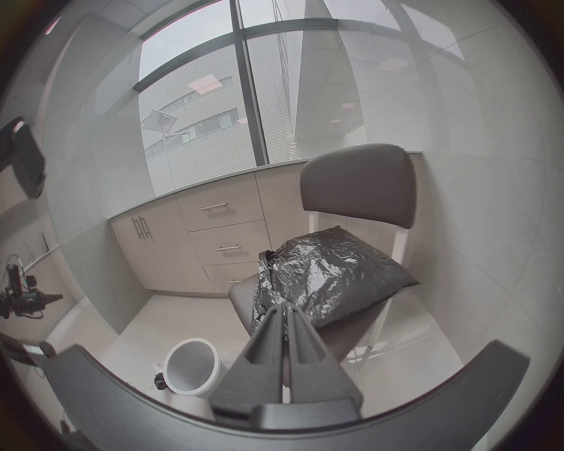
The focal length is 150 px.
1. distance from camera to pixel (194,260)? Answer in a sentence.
It's 81.8 cm away.
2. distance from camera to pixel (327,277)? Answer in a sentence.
It's 31.2 cm away.
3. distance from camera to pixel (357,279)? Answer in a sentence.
It's 29.2 cm away.
